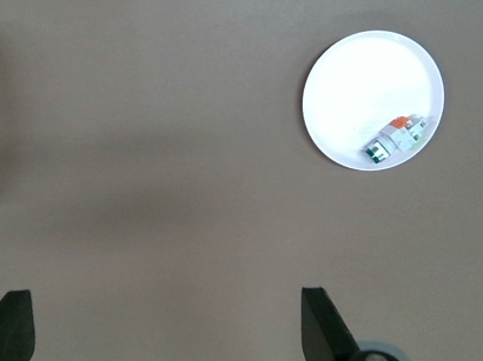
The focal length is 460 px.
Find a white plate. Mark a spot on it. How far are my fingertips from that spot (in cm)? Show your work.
Where the fingertips would meet: pixel (167, 298), depth ≈ 16.4 cm
White plate: pixel (376, 77), depth ≈ 60.2 cm
Forward = object depth − fingertip depth = 60.2 − 16.4 = 43.8 cm
Right of the fingertips ≈ 24.8 cm
Down from the fingertips ≈ -13.3 cm
Straight-line distance = √(forward² + right² + down²) = √(43.8² + 24.8² + (-13.3)²) = 52.1 cm
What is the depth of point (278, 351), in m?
0.675
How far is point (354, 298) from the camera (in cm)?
65.8
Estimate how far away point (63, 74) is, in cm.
62.0
